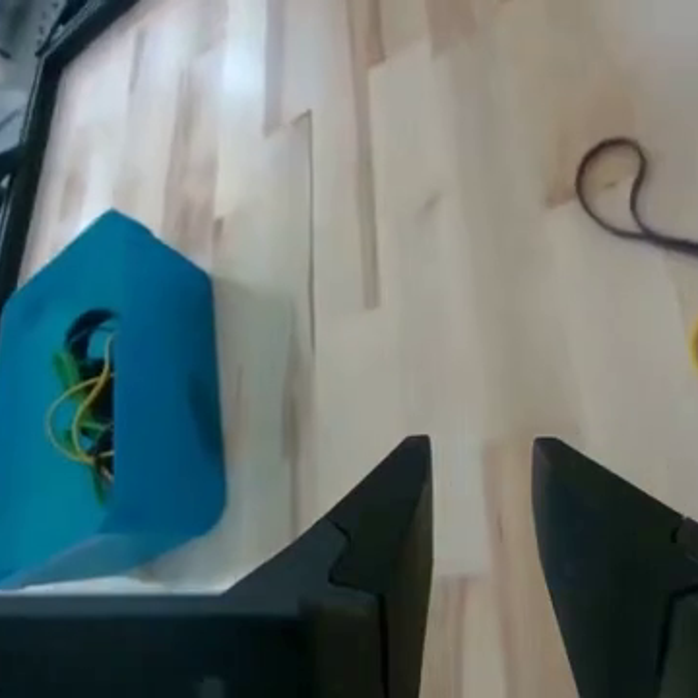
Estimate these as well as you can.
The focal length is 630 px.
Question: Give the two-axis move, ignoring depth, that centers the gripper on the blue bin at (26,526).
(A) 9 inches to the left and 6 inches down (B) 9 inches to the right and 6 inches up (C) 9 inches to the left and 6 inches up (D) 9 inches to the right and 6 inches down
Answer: A

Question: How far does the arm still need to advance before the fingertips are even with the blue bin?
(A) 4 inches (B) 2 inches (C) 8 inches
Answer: C

